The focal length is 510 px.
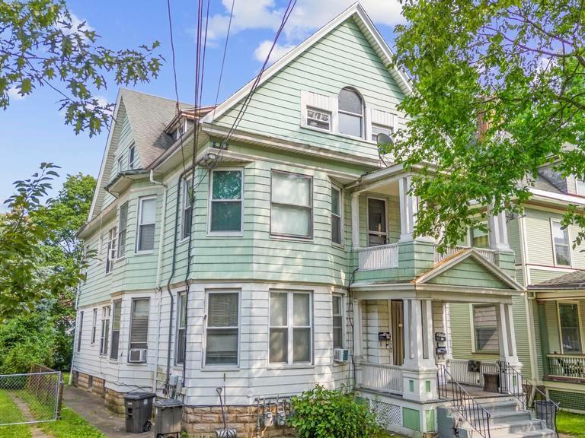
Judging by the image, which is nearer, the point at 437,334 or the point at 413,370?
the point at 413,370

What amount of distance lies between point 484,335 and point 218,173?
414 inches

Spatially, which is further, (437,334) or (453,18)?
(437,334)

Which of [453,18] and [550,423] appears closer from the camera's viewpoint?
[453,18]

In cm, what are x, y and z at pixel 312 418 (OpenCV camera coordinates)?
(42, 410, 1049)

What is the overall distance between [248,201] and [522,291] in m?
7.57

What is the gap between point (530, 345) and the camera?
16.3 meters

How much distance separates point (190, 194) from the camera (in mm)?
12724

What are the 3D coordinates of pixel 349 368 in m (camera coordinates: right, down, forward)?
(1.45, 3.80, 12.95)

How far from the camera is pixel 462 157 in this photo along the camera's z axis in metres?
10.7

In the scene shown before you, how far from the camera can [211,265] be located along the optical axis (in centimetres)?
1182

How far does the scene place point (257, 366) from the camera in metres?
11.3

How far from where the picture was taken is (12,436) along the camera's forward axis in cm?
1100

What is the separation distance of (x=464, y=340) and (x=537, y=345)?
90.9 inches

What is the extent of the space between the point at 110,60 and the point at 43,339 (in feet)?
69.6

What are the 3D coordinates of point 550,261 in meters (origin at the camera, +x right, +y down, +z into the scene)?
(8.95, 1.49, 17.37)

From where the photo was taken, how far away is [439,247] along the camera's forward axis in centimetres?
1064

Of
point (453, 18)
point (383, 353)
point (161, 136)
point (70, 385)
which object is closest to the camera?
point (453, 18)

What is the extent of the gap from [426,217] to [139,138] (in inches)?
363

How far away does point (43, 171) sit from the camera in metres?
4.65

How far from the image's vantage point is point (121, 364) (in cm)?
1396

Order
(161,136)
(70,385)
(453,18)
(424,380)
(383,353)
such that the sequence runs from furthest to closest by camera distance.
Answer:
(70,385), (161,136), (383,353), (424,380), (453,18)

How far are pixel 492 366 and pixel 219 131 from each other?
31.7 ft
